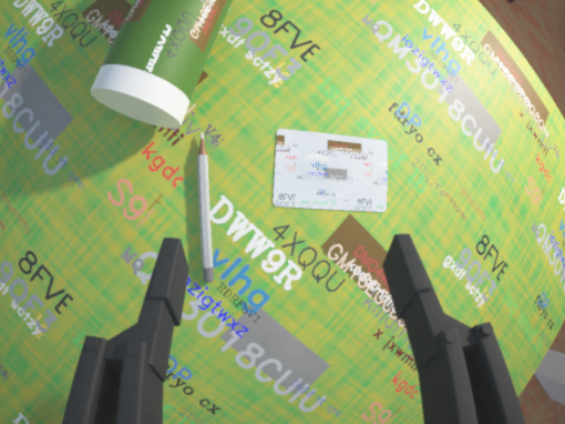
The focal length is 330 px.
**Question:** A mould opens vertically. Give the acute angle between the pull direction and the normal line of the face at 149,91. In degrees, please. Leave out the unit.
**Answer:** 26

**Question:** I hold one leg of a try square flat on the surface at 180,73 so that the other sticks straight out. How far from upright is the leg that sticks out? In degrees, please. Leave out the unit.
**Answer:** 51

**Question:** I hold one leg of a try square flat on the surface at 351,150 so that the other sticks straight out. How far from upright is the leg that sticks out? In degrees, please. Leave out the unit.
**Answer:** 0

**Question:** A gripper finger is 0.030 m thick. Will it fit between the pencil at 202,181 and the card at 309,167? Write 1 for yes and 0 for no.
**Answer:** 1

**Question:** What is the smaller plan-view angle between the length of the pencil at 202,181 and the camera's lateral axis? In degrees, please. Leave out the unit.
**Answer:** 87

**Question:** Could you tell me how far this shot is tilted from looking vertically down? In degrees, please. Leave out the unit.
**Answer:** 11

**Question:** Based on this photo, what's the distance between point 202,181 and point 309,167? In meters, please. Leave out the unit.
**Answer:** 0.075

